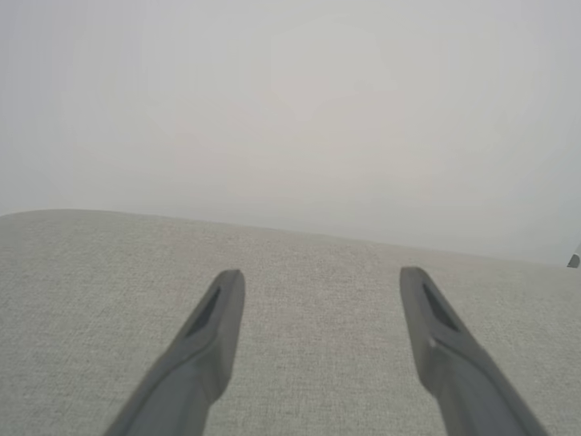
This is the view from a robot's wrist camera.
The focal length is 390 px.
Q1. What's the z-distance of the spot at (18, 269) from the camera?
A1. 35.2 cm.

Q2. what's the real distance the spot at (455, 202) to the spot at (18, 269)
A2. 60.3 cm.

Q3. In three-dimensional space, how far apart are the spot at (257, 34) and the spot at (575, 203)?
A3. 60.2 cm.

